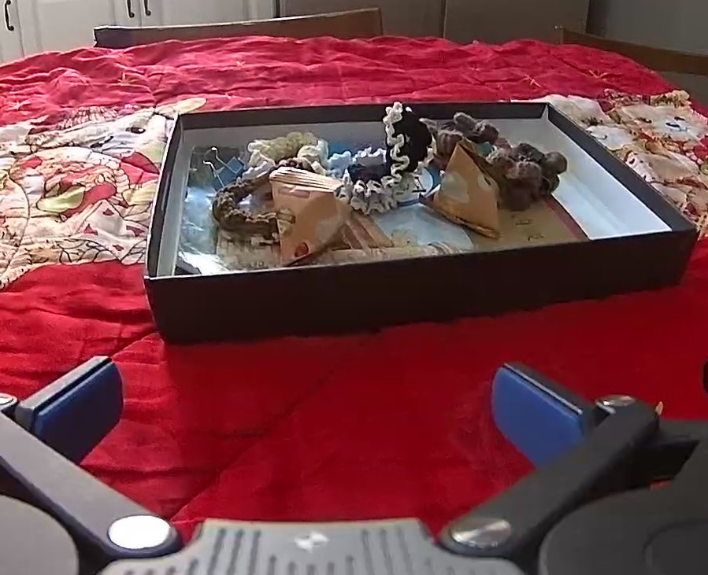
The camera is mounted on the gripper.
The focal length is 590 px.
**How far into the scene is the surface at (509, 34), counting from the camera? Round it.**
Close to 1.53 metres.

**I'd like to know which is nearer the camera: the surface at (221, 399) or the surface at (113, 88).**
The surface at (221, 399), it seems.

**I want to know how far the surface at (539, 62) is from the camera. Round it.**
Approximately 0.70 metres.

